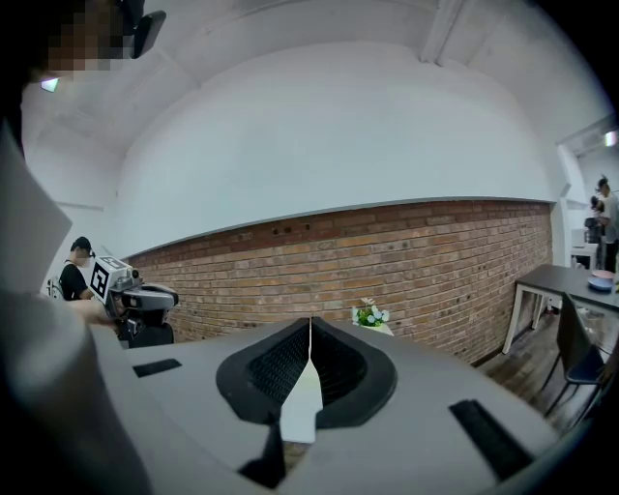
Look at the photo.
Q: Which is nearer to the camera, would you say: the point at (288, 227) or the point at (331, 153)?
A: point at (331, 153)
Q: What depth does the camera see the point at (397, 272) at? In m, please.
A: 0.76
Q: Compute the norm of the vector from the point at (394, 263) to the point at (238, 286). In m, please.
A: 0.98
